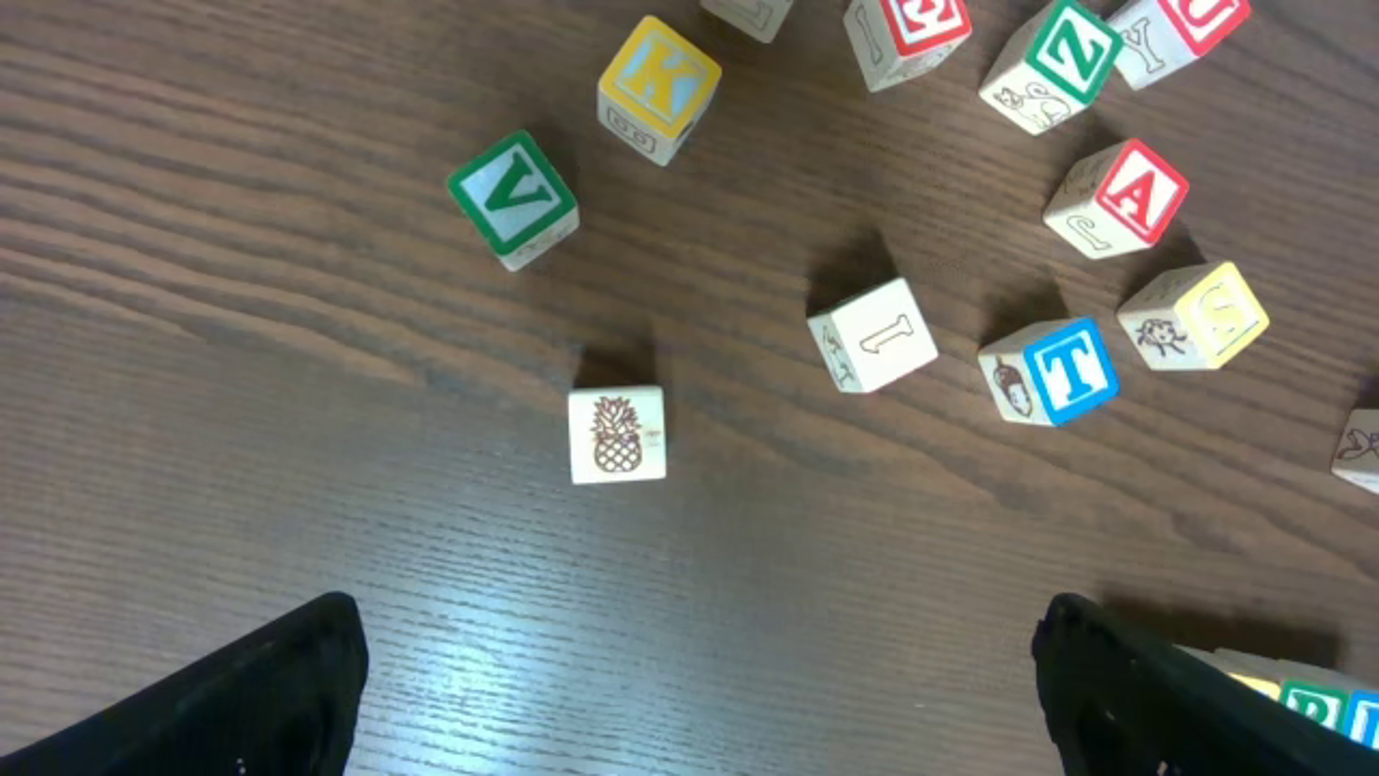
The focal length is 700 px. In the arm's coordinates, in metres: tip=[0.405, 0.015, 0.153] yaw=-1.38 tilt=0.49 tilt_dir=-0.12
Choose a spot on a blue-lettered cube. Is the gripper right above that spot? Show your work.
Blue-lettered cube: pixel (1046, 367)
Where the gripper would land: (618, 487)
Gap right in the picture ≈ 0.147 m
Gap up in the picture ≈ 0.044 m
Picture right, in the arm's axes = (cos(yaw), sin(yaw)) = (cos(-1.38), sin(-1.38)) = (0.190, -0.982)
Picture up, in the arm's axes = (-sin(yaw), cos(yaw)) = (0.982, 0.190)
Move = gap right × picture right + gap up × picture up = 0.147 × (0.190, -0.982) + 0.044 × (0.982, 0.190) = (0.071, -0.136) m
Goal = tip + move = (0.405, 0.015) + (0.071, -0.136) = (0.476, -0.121) m
Distance to move = √(0.071² + (-0.136)²) = 0.153 m
Lined up (within 0.02 m)? 0.153 ≥ 0.02, so no
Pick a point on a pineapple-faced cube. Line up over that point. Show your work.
Pineapple-faced cube: pixel (615, 412)
Where the gripper would land: (618, 487)
Gap right in the picture ≈ -0.003 m
Gap up in the picture ≈ 0.028 m
Picture right, in the arm's axes = (cos(yaw), sin(yaw)) = (cos(-1.38), sin(-1.38)) = (0.190, -0.982)
Picture up, in the arm's axes = (-sin(yaw), cos(yaw)) = (0.982, 0.190)
Move = gap right × picture right + gap up × picture up = -0.003 × (0.190, -0.982) + 0.028 × (0.982, 0.190) = (0.027, 0.008) m
Goal = tip + move = (0.405, 0.015) + (0.027, 0.008) = (0.432, 0.023) m
Distance to move = √(0.027² + 0.008²) = 0.028 m
Lined up before moving (within 0.02 m)? 0.028 ≥ 0.02, so no
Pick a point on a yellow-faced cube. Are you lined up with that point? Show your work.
Yellow-faced cube: pixel (658, 85)
Where the gripper would land: (618, 487)
Gap right in the picture ≈ 0.009 m
Gap up in the picture ≈ 0.133 m
Picture right, in the arm's axes = (cos(yaw), sin(yaw)) = (cos(-1.38), sin(-1.38)) = (0.190, -0.982)
Picture up, in the arm's axes = (-sin(yaw), cos(yaw)) = (0.982, 0.190)
Move = gap right × picture right + gap up × picture up = 0.009 × (0.190, -0.982) + 0.133 × (0.982, 0.190) = (0.132, 0.016) m
Goal = tip + move = (0.405, 0.015) + (0.132, 0.016) = (0.537, 0.031) m
Distance to move = √(0.132² + 0.016²) = 0.133 m
Lined up (within 0.02 m)? 0.133 ≥ 0.02, so no
